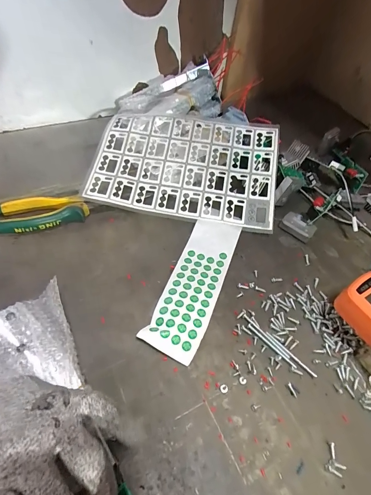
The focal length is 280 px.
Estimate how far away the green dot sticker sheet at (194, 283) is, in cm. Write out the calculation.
Endpoints: (229, 223), (161, 353)
Actual span ≈ 17.3 cm
Span in the image = sqrt((229 - 161)^2 + (353 - 223)^2) = 147 px
Depth = focal length * actual span / span in the image = 280 * 17.3 / 147 = 33.0 cm
